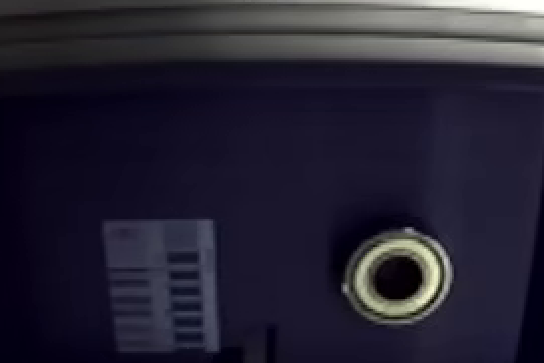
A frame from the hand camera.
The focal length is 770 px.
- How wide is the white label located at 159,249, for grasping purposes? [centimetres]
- Something like 3.6 cm.
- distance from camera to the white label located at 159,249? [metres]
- Roughly 0.248 m.
